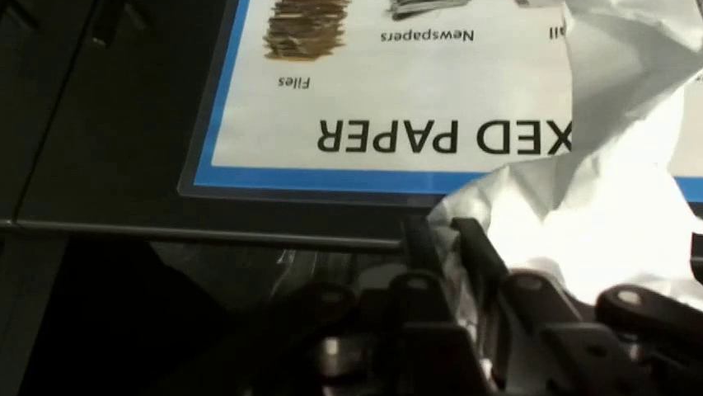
Is the blue-and-white MIXED PAPER label located at <419, 87> located more distant from the camera compared to the spot at <613, 371>? Return a boolean.
Answer: true
Is the spot at <356, 304> located more distant from the camera compared to the spot at <67, 162>? Return a boolean.
Answer: false
what is distance of the spot at <334, 112> to the camera
Answer: 301 millimeters
what is distance of the spot at <87, 210> to the camera
Answer: 305 millimeters
What's the camera depth reading for the spot at <99, 115>?
Answer: 328 millimeters
Is the gap between the camera and the spot at <101, 59> smaller than 600 millimeters? Return a boolean.
Answer: true
